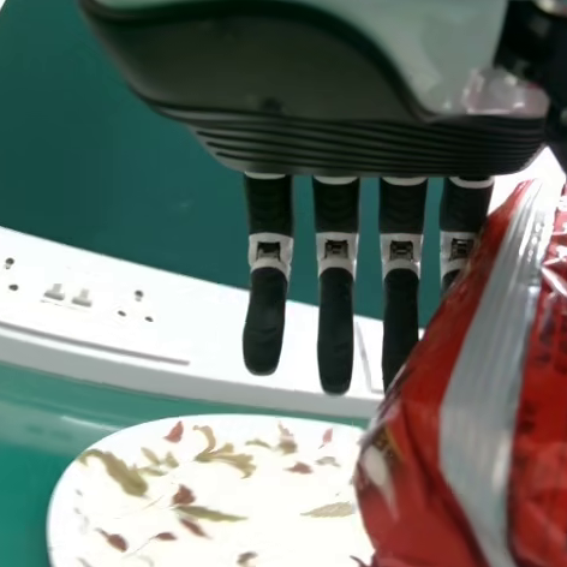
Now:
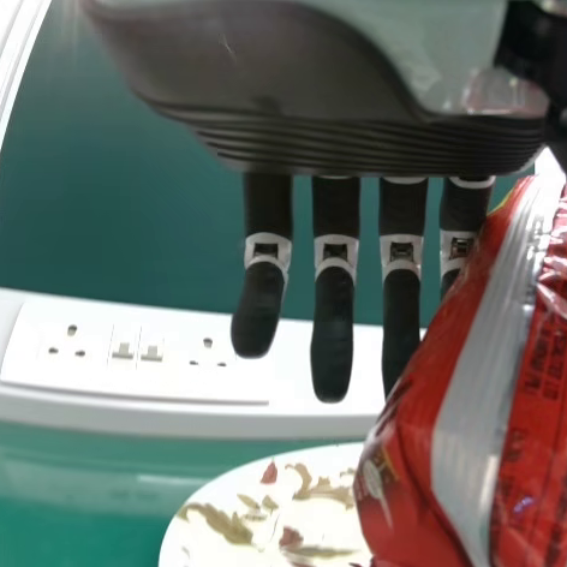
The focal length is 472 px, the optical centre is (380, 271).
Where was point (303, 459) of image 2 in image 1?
[211, 423]
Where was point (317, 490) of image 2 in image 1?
[219, 455]
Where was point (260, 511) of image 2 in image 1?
[160, 466]
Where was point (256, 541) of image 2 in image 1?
[150, 494]
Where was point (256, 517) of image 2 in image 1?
[155, 471]
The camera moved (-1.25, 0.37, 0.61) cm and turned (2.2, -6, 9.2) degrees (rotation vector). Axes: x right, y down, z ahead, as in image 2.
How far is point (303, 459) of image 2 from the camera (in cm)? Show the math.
Same point in image 1: (211, 423)
Lens distortion: too large to triangulate
Depth ~ 28.4 cm
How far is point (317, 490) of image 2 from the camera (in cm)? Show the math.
Same point in image 1: (219, 455)
Lens distortion: too large to triangulate
Depth ~ 25.4 cm
